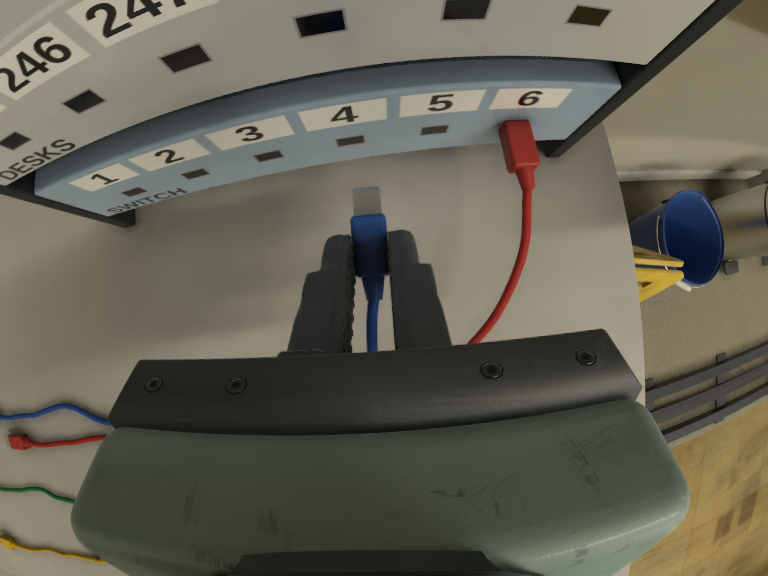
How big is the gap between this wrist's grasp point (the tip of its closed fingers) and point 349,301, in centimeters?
4.0

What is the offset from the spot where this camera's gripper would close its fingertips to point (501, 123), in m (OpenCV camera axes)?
(0.065, -0.069, 0.014)

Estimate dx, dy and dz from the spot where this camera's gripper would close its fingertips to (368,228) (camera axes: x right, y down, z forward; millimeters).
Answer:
(-1, -10, -5)

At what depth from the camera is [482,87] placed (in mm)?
140

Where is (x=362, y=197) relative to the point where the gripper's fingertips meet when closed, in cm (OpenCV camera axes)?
(-0.4, -2.4, -0.3)

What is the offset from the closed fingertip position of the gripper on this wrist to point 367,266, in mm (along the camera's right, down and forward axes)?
(-1, 6, -6)

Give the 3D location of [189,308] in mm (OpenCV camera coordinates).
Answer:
(-134, 14, 243)

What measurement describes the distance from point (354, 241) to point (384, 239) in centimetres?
1.2

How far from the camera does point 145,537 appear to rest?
0.043 metres

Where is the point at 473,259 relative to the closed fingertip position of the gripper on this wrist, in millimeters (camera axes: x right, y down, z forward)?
(63, -3, 78)

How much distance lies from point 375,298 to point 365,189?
0.047 metres

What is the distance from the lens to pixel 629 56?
11.1 cm

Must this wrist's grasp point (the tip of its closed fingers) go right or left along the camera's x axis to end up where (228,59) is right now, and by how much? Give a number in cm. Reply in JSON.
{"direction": "left", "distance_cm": 4.2}

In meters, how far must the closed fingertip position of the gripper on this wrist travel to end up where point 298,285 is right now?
0.094

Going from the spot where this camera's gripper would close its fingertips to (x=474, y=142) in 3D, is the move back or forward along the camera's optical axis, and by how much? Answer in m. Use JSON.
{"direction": "forward", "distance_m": 0.040}

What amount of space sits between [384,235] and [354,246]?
1.3 centimetres

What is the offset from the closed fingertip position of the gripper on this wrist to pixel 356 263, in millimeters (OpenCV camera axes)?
(-6, 5, -6)

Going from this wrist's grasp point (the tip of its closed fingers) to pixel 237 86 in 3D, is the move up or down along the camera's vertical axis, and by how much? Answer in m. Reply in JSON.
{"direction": "up", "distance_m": 0.055}

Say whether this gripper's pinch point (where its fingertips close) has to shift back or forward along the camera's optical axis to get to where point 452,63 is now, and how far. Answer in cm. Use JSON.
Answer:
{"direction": "back", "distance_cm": 2.5}

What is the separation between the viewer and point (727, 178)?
3.633 feet
